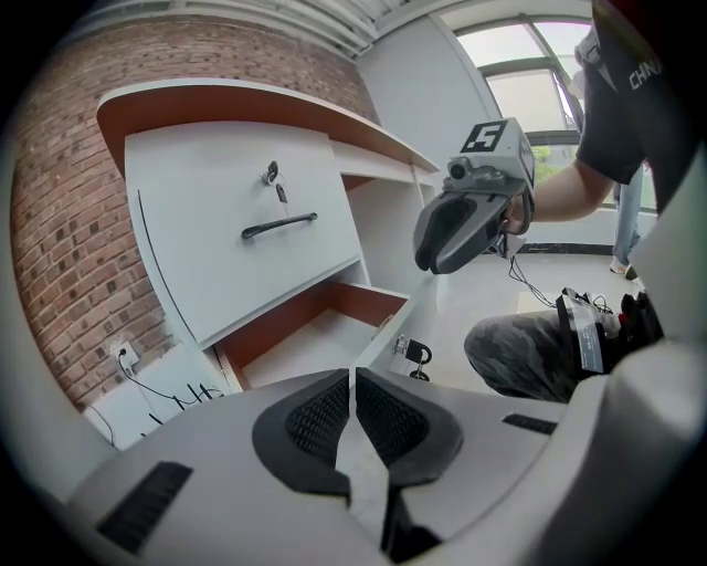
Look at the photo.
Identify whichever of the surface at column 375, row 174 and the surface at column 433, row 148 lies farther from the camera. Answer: surface at column 433, row 148
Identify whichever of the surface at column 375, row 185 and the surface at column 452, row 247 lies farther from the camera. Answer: surface at column 375, row 185
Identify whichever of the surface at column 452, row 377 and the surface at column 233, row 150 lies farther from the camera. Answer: surface at column 452, row 377
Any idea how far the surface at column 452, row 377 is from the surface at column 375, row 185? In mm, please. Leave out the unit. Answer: 899
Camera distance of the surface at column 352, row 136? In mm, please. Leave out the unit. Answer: 312
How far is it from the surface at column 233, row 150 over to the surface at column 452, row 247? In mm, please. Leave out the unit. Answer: 284
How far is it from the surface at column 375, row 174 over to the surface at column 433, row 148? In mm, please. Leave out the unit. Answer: 1564
